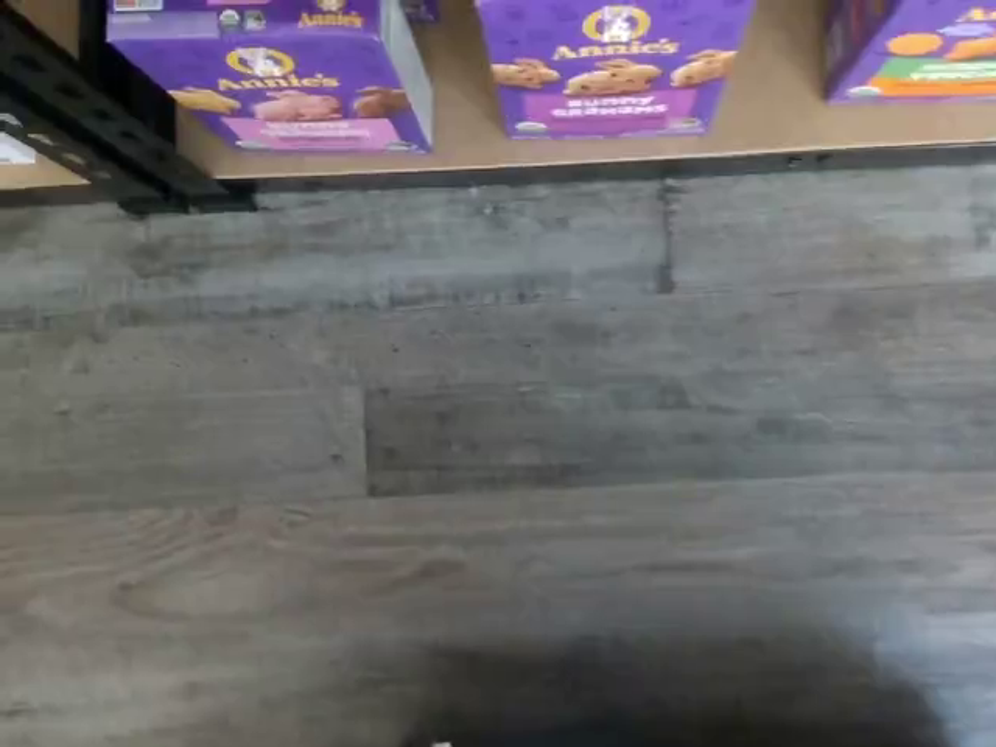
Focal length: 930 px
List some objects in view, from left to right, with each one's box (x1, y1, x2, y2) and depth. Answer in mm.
- black metal shelf: [0, 0, 254, 215]; 542 mm
- purple snack box: [107, 0, 433, 153]; 511 mm
- purple snack box: [478, 0, 755, 139]; 537 mm
- purple snack box: [826, 0, 996, 103]; 558 mm

